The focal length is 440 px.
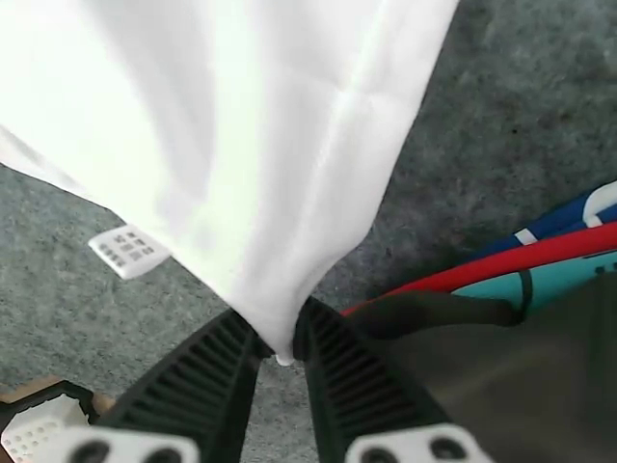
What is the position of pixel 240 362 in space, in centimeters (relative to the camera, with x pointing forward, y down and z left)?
(9.9, 3.0, 1.4)

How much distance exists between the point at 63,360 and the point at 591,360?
0.816 feet

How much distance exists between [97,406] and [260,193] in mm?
208

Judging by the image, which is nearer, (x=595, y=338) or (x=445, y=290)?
(x=595, y=338)

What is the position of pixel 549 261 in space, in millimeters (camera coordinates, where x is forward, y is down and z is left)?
(147, 11, -82)

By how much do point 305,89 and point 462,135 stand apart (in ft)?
0.199

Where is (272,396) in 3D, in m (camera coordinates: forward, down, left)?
(0.239, 0.092, 0.018)

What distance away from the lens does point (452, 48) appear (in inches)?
5.45

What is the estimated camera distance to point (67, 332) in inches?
9.09

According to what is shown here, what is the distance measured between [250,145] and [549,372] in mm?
106

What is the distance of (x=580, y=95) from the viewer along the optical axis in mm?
142

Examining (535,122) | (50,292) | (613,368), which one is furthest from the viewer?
(50,292)

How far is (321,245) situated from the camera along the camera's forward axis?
13.9cm

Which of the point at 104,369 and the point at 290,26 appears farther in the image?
the point at 104,369

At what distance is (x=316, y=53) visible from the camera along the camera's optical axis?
4.90 inches

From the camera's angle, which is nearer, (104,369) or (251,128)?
(251,128)

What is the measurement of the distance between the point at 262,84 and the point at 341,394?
0.087 meters

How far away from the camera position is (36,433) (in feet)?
0.830

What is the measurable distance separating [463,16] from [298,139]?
6.3cm

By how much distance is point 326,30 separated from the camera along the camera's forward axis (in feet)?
0.402

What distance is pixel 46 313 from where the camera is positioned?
225 mm

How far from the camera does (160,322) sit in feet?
0.719

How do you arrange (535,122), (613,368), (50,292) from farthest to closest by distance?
(50,292), (535,122), (613,368)
